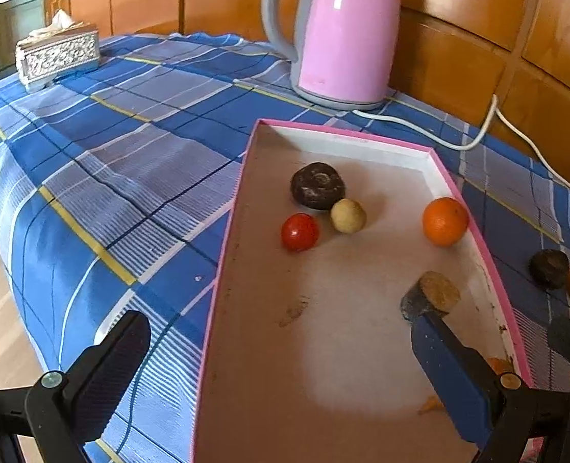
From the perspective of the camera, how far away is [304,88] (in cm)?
40.4

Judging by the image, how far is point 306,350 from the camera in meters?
0.17

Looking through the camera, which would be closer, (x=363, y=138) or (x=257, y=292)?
(x=257, y=292)

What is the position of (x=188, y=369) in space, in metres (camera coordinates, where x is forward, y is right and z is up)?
(0.157, -0.053, -0.077)

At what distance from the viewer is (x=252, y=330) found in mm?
175

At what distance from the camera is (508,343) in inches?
6.26

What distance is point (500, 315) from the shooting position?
173 mm

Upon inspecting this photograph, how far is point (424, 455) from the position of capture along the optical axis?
0.13 meters

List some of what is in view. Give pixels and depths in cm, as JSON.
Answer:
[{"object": "red tomato", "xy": [299, 232], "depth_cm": 20.8}, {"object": "pink-rimmed shallow box", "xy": [226, 252], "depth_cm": 18.0}, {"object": "dark round fruit", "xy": [317, 185], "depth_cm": 24.0}, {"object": "pink kettle", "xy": [341, 23], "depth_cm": 32.4}, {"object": "silver tissue box", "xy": [56, 56], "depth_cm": 39.8}, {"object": "pale small fruit", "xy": [347, 215], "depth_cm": 22.2}]

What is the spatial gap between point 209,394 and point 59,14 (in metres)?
0.67

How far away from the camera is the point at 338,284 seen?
8.05 inches

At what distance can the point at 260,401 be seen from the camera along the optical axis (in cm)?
14.6

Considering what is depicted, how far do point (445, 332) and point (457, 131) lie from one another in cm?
44.6

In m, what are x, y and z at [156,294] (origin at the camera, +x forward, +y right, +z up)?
(0.183, -0.080, -0.040)

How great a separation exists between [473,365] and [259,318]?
0.423 feet

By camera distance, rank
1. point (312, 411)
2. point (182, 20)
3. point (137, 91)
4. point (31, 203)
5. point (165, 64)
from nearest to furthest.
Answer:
point (312, 411) → point (31, 203) → point (137, 91) → point (165, 64) → point (182, 20)

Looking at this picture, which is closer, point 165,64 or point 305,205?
point 305,205

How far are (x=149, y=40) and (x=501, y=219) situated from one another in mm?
819
